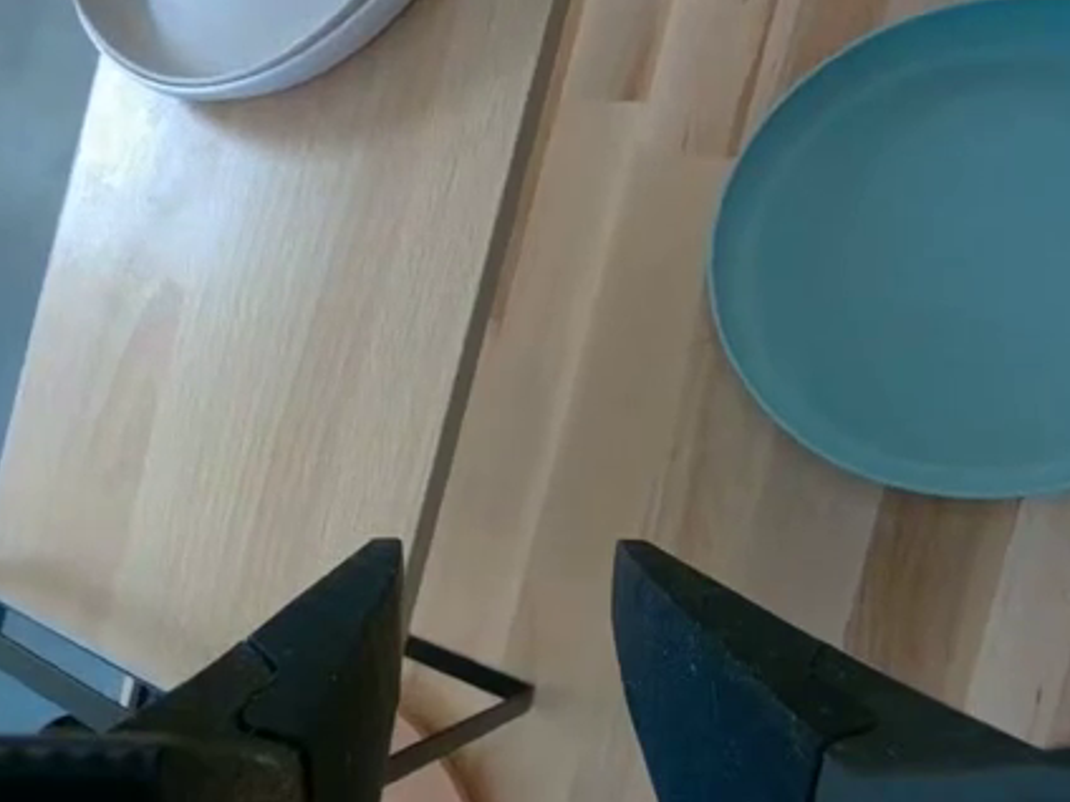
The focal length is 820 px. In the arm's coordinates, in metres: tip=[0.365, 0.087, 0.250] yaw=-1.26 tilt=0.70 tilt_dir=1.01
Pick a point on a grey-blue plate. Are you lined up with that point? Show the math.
Grey-blue plate: at (980, 263)
Spot straight below the gripper: (777, 575)
Gap right in the picture ~ 0.081 m
Gap up in the picture ~ 0.116 m
Picture right, in the arm's axes = (cos(yaw), sin(yaw)) = (cos(-1.26), sin(-1.26)) = (0.306, -0.952)
Picture up, in the arm's axes = (-sin(yaw), cos(yaw)) = (0.952, 0.306)
Move = gap right * picture right + gap up * picture up = 0.081 * (0.306, -0.952) + 0.116 * (0.952, 0.306) = (0.135, -0.042) m
New position = tip + move = (0.365, 0.087) + (0.135, -0.042) = (0.500, 0.045) m
Distance to move = sqrt(0.135**2 + (-0.042)**2) = 0.141 m
Lined up (within 0.02 m)? 0.141 >= 0.02, so no
